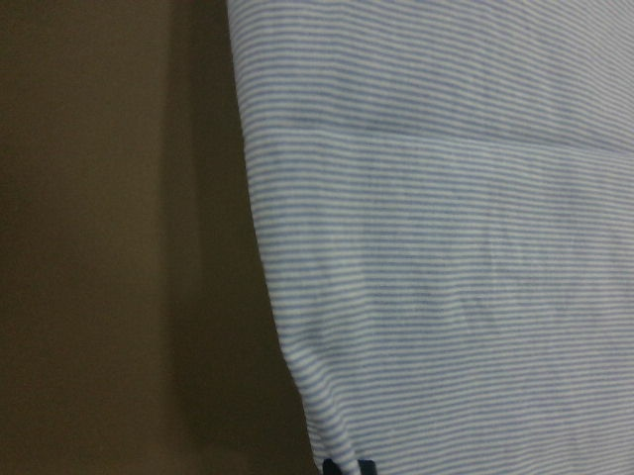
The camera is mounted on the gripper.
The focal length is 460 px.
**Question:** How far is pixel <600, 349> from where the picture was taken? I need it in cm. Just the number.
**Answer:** 21.2

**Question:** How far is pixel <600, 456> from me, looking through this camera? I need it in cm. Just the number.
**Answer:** 21.1

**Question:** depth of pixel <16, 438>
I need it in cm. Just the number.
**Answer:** 14.0

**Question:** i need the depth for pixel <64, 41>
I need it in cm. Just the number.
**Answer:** 15.0

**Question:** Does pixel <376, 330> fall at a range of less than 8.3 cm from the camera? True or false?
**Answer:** False.

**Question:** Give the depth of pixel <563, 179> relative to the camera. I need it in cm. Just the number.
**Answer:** 20.7

